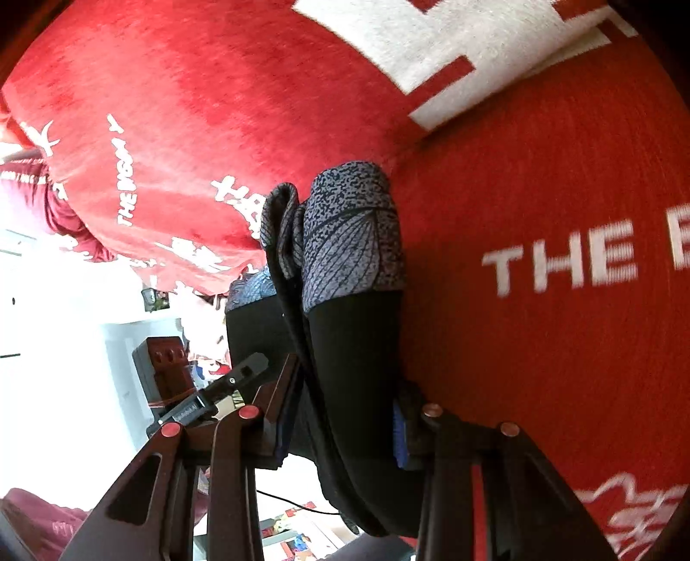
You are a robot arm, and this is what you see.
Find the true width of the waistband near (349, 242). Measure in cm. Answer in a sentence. The width across the waistband near (349, 242) works out to 3.5 cm.
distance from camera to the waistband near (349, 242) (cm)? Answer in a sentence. The waistband near (349, 242) sits 8.5 cm from the camera.
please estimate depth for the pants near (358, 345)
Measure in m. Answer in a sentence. In this image, the depth of the pants near (358, 345) is roughly 0.088 m.
